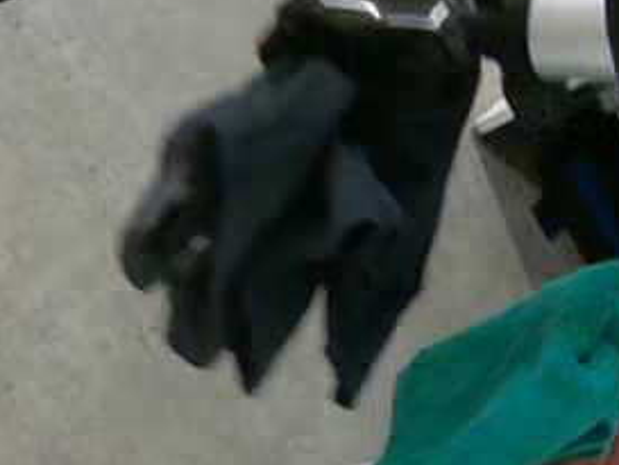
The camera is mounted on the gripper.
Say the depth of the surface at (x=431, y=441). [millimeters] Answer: The camera is 608 mm from the surface at (x=431, y=441).
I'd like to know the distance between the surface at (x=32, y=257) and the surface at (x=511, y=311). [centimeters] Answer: Best guess: 44 cm.
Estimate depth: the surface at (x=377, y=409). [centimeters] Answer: 116 cm or so.
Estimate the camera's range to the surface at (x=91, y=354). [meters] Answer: About 0.84 m.
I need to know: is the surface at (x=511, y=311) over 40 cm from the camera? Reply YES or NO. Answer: YES
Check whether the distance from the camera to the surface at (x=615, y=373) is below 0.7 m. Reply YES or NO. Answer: YES
